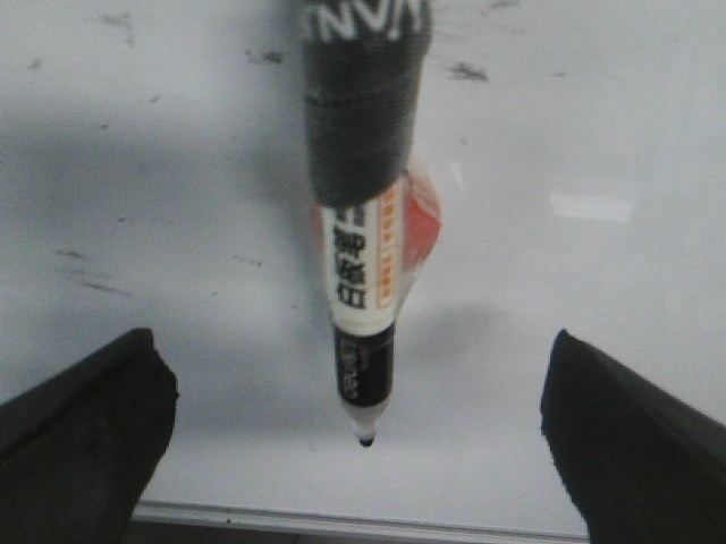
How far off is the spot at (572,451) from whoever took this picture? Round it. 0.10 metres.
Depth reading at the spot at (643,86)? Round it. 0.11 metres.
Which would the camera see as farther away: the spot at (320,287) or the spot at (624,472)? The spot at (320,287).
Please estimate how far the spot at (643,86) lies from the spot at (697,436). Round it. 0.07 metres.
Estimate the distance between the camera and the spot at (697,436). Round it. 0.07 metres.
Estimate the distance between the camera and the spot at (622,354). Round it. 0.16 metres.
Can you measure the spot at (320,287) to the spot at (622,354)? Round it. 0.09 metres.
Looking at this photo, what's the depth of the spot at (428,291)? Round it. 0.15 metres.
